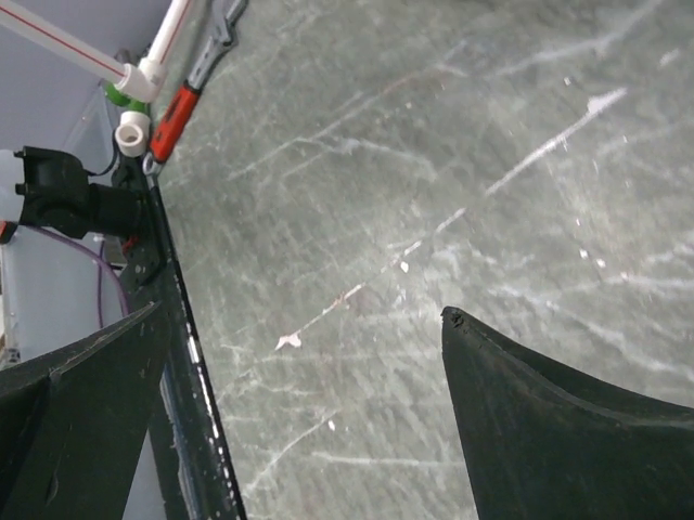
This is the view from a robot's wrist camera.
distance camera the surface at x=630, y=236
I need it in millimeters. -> I'd estimate 272 millimeters.
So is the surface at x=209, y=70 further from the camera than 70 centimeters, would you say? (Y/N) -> N
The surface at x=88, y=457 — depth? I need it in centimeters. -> It's 9.5 centimeters away.
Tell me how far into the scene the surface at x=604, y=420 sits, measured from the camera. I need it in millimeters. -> That's 65 millimeters.
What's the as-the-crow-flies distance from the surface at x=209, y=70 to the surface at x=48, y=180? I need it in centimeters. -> Looks like 22.1 centimeters.
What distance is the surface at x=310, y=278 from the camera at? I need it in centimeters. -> Close to 41.6 centimeters.
